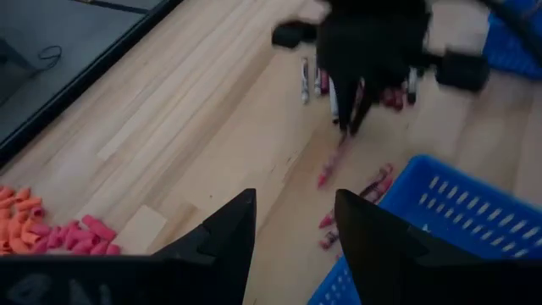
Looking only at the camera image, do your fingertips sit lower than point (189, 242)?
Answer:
No.
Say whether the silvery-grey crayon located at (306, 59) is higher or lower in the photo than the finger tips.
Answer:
Higher.
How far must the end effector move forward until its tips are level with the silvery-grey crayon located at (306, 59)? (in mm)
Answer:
297 millimetres.
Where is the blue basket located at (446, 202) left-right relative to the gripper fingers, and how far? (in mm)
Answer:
Right: 126 millimetres.
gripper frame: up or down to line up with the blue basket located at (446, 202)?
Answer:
Down.
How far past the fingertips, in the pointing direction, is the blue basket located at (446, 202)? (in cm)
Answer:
9.3 centimetres.
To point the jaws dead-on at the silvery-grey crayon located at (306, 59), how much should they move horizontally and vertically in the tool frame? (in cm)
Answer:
Right: 3.3 centimetres and up: 5.0 centimetres.
